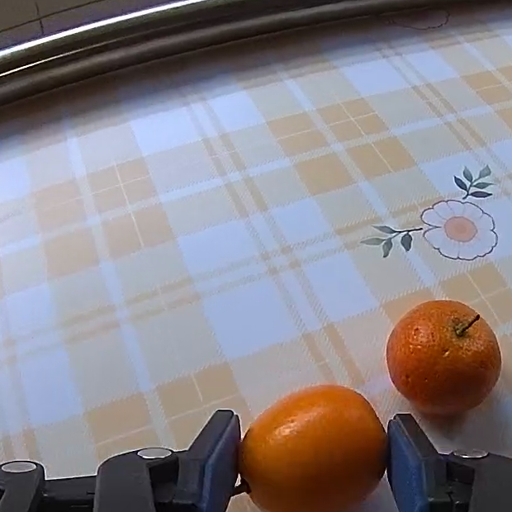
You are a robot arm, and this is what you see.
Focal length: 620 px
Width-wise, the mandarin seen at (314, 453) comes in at three centimetres.
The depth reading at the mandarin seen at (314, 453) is thirteen centimetres.
